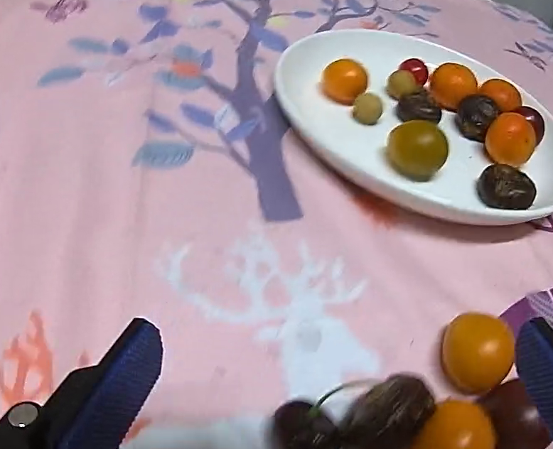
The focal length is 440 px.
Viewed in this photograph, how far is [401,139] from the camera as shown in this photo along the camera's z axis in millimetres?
269

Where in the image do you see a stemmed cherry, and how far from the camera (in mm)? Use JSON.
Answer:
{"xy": [305, 432], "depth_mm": 153}

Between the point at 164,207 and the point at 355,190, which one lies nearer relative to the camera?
the point at 164,207

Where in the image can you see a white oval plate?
[486, 204]

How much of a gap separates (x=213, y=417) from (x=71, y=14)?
16.17 inches

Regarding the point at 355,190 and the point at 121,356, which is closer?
the point at 121,356

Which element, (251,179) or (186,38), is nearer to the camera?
(251,179)

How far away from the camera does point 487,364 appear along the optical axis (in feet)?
0.570

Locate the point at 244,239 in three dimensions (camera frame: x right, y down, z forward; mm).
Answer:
(-17, 8, 239)

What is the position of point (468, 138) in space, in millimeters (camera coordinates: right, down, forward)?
(159, -72, 333)

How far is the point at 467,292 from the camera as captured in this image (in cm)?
23.1

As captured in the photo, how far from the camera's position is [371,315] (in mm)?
215

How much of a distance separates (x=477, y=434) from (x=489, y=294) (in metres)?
0.105

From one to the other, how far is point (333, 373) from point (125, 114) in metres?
0.223

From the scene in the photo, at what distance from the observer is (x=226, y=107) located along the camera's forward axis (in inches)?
12.53

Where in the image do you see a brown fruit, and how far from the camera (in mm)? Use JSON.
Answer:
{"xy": [390, 418], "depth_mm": 149}

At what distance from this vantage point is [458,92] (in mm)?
343

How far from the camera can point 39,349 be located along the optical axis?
17.4 cm

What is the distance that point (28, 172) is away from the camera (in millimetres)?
241

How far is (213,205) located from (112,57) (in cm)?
19.2
